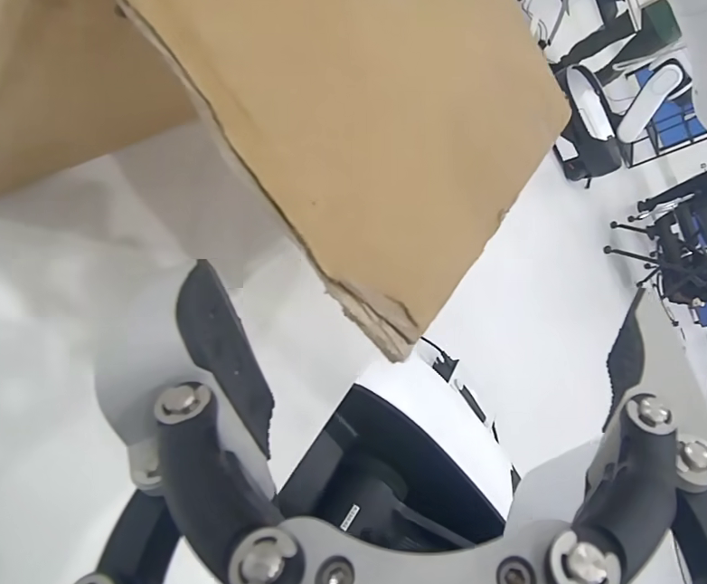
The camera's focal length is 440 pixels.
A straight line from the cardboard box at pixel [11, 94] to the surface at [147, 20] would be 8.7 centimetres long.
Between the cardboard box at pixel [11, 94] and the surface at [673, 164], the one lying at greater depth is the surface at [673, 164].
The z-distance from the camera to the surface at [70, 230] is 23.0 centimetres.
